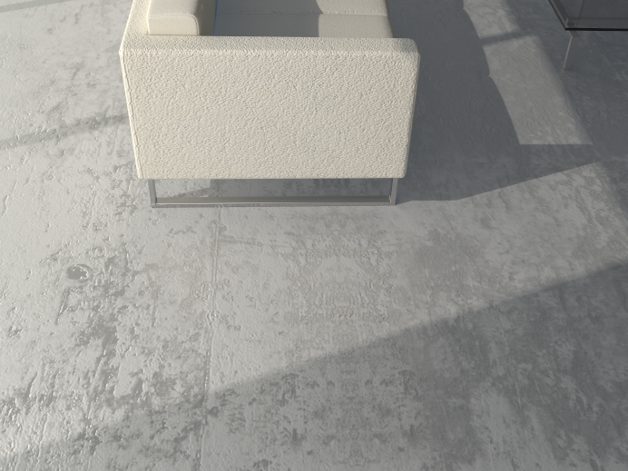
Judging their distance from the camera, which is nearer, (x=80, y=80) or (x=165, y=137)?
(x=165, y=137)

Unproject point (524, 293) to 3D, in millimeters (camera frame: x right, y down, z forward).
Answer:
(608, 168, 2312)

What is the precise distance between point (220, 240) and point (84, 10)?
1.59 metres

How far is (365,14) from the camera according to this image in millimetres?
2777

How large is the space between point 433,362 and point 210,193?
36.7 inches

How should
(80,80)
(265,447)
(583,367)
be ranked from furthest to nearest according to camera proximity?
(80,80), (583,367), (265,447)

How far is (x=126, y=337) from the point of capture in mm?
2168

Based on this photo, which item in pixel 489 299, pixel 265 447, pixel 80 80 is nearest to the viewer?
pixel 265 447

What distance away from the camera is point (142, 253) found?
94.4 inches

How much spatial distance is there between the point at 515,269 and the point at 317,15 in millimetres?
1093

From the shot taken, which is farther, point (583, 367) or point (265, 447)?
point (583, 367)

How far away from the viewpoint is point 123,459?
190 cm

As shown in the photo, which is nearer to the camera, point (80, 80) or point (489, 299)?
point (489, 299)

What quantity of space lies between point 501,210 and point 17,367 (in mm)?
1498

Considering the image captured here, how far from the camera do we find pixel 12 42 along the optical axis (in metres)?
3.26

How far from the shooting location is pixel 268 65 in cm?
215

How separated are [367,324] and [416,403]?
11.0 inches

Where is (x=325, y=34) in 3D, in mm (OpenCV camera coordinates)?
(37, -659, 2617)

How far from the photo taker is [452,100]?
3042 millimetres

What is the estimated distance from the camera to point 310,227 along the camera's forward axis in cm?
250

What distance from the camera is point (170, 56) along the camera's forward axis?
212 centimetres

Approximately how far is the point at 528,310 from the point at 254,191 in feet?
3.10

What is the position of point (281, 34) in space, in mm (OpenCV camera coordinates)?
(-105, -659, 2613)
